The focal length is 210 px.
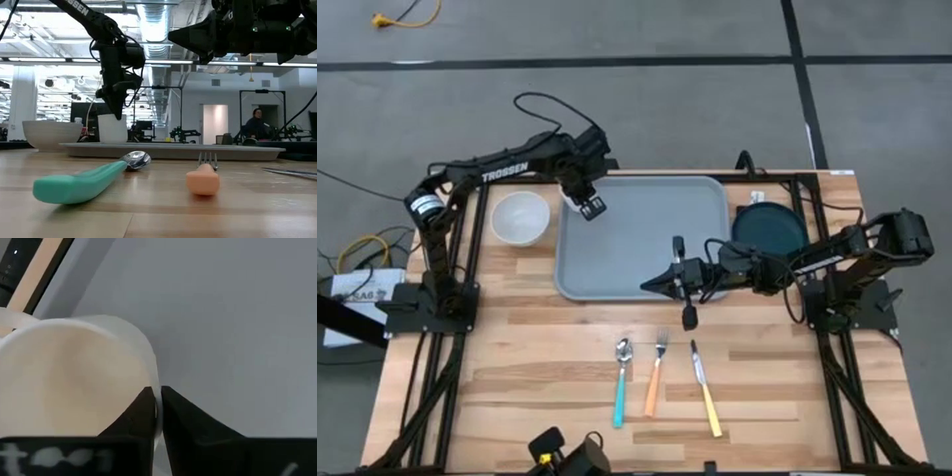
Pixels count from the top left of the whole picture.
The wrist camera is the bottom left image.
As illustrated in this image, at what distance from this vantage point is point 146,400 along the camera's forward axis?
0.282 ft

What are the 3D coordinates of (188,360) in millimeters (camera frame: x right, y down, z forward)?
(27, 3, 200)

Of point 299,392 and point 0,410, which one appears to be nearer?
point 0,410

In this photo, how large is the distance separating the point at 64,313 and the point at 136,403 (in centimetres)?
14.4

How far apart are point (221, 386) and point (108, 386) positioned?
112mm

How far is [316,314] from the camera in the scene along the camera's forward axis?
7.76 inches

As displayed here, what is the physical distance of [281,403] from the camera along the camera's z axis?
20.7 centimetres

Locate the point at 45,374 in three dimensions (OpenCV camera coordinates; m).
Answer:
(-0.069, 0.011, 0.125)

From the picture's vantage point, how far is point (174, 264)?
18.9cm

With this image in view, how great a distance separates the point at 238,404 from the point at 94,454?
19.4 centimetres

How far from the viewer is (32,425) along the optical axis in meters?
0.117

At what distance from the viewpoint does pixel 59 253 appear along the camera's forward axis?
0.181 meters

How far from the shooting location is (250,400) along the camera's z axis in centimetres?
20.6

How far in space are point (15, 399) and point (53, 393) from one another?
2.2 cm

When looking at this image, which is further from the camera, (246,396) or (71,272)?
(246,396)

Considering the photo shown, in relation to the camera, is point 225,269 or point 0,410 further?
point 225,269

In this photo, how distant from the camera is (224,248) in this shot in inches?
7.42

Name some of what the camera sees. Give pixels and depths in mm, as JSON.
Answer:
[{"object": "mug", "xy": [65, 383], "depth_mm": 133}]
